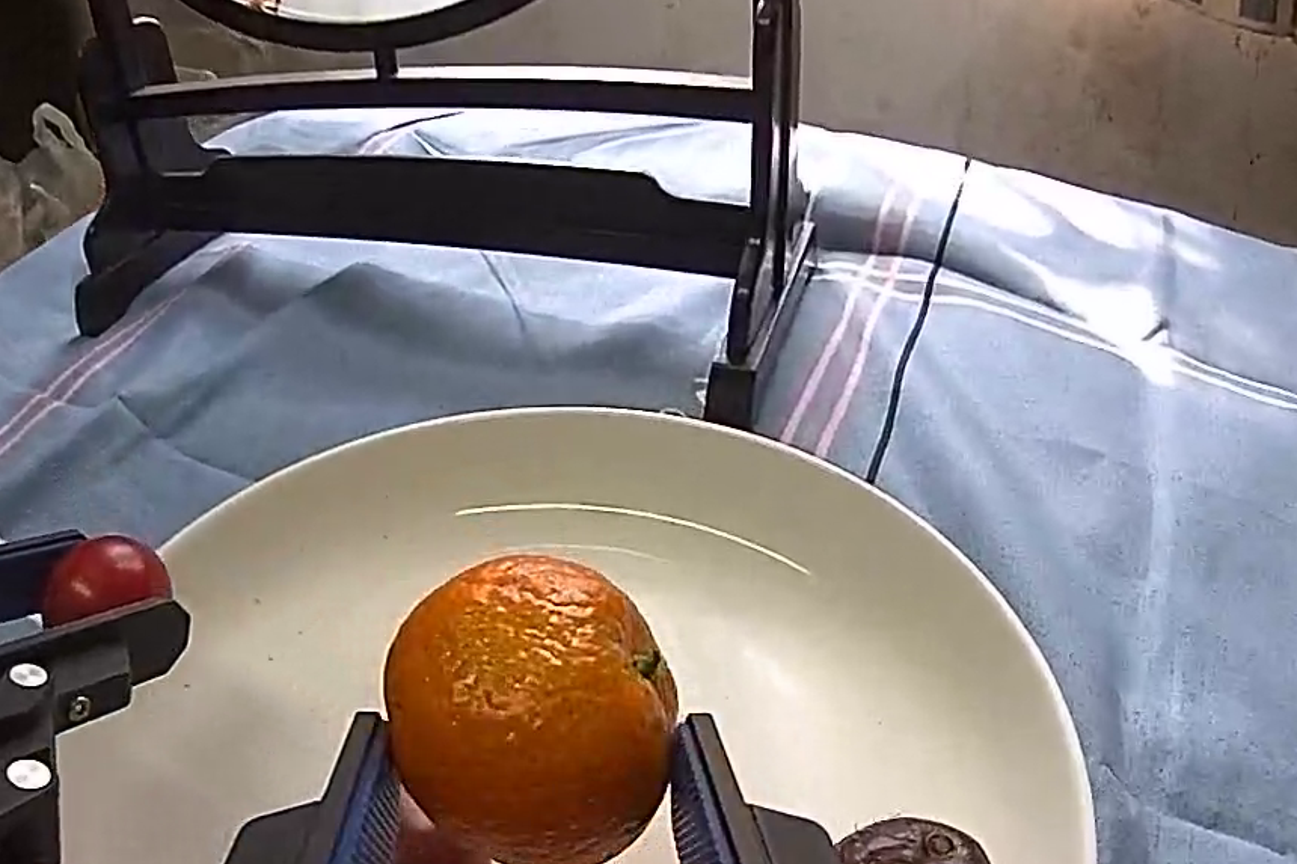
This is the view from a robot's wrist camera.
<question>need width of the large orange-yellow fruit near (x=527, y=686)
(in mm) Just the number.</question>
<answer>37</answer>
